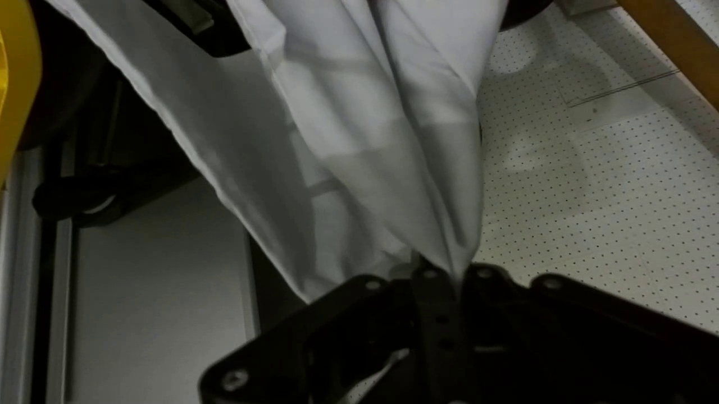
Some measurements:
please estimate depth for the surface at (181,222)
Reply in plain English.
I'd estimate 84.2 cm.
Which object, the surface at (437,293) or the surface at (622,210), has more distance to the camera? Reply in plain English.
I think the surface at (622,210).
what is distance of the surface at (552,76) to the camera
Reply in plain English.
128.9 cm.
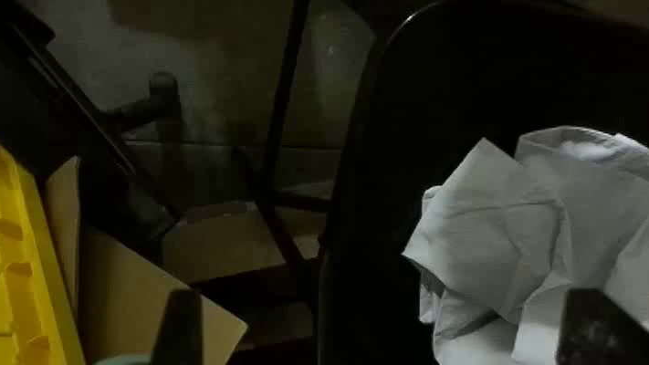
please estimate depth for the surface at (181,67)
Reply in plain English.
I'd estimate 132.1 cm.
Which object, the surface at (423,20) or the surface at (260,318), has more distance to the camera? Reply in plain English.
I think the surface at (260,318).
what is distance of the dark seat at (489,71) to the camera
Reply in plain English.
61.4 cm.
